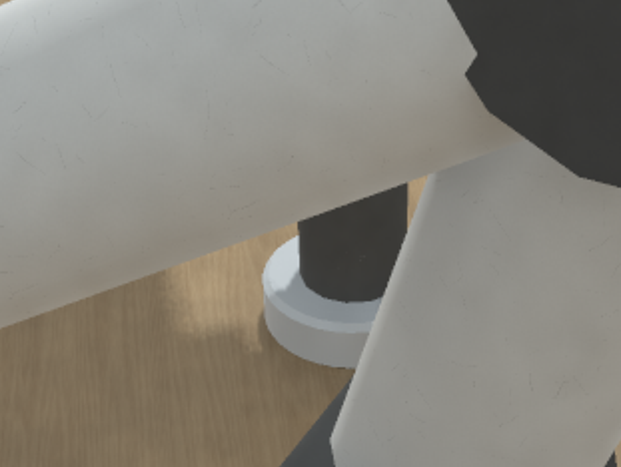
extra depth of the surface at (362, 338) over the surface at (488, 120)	504 millimeters
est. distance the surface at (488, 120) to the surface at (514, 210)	30 millimeters
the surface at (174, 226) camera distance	285 millimeters
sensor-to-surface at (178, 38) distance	264 millimeters
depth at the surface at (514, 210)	281 millimeters
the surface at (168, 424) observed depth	745 millimeters
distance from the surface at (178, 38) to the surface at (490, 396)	115 millimeters
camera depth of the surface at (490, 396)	311 millimeters
